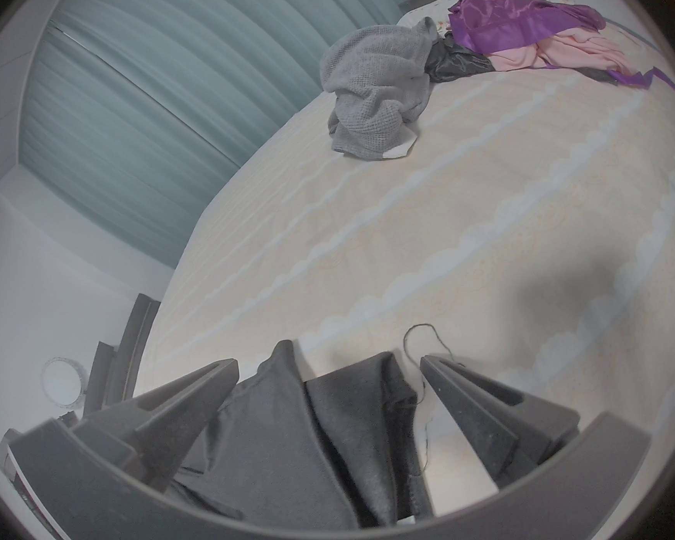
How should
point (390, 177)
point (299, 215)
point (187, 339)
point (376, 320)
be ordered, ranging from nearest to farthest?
point (376, 320) → point (390, 177) → point (299, 215) → point (187, 339)

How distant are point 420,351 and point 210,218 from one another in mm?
954

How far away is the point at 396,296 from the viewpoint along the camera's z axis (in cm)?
12.5

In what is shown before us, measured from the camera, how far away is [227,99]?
2.943ft

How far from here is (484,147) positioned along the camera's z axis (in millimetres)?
128

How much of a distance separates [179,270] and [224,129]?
100.8 cm

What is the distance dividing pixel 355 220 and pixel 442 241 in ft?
0.27

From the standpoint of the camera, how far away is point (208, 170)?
1.25 m

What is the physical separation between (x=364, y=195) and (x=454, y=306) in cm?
13.2

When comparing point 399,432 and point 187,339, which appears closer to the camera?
point 399,432

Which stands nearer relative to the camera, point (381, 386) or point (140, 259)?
point (381, 386)

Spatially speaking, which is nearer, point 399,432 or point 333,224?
point 399,432

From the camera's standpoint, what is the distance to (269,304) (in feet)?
0.65

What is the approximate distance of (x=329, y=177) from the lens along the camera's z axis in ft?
0.81

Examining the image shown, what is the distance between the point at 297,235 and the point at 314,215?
0.03 metres

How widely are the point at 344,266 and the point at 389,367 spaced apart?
3.34 inches

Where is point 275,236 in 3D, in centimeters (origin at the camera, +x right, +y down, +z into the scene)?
(-8.3, -4.5, 26.0)

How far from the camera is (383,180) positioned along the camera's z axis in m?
0.18

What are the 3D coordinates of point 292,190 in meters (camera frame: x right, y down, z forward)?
(-0.071, -0.127, 0.300)

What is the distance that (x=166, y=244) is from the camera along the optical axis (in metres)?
1.78

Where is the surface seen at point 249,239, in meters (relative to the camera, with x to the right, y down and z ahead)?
(-0.148, -0.051, 0.317)

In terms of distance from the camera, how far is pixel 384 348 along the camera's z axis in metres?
0.11

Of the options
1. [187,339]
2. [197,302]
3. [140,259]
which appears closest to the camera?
[187,339]
